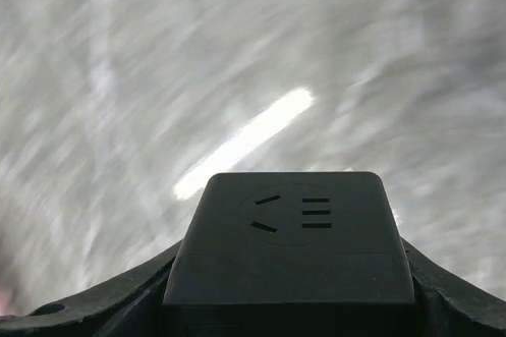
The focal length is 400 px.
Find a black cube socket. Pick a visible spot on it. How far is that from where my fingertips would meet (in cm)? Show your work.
Where the fingertips would meet: at (295, 239), depth ≈ 14.9 cm
Black cube socket: at (289, 323), depth ≈ 8.7 cm
Forward = object depth - fingertip depth = 8.7 - 14.9 = -6.2 cm
Right of the fingertips ≈ 0.1 cm
Down from the fingertips ≈ 1.1 cm
Straight-line distance = √(forward² + right² + down²) = √((-6.2)² + 0.1² + 1.1²) = 6.3 cm
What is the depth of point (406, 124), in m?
0.24
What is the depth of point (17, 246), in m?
0.36
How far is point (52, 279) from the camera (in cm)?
36.3
